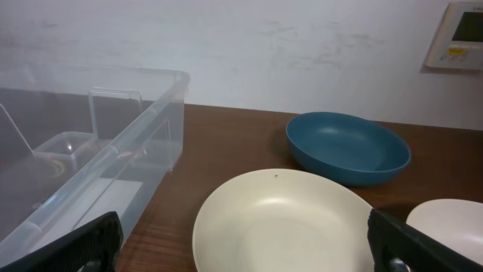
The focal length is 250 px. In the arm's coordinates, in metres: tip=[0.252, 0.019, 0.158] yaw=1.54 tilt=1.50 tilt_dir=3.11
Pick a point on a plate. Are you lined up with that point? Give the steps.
Plate: pixel (281, 223)
Spot straight below the gripper: below the picture
Error right in the picture ≈ 0.060 m
Error up in the picture ≈ 0.152 m
Picture right, in the arm's axes = (cos(yaw), sin(yaw)) = (cos(1.54), sin(1.54)) = (0.031, 1.000)
Picture up, in the arm's axes = (-sin(yaw), cos(yaw)) = (-1.000, 0.031)
Move = error right × picture right + error up × picture up = 0.060 × (0.031, 1.000) + 0.152 × (-1.000, 0.031) = (-0.150, 0.065) m
Target = tip + move = (0.252, 0.019) + (-0.150, 0.065) = (0.102, 0.084) m
Length of the move = √((-0.150)² + 0.065²) = 0.163 m
Lined up (within 0.02 m)? 0.163 ≥ 0.02, so no
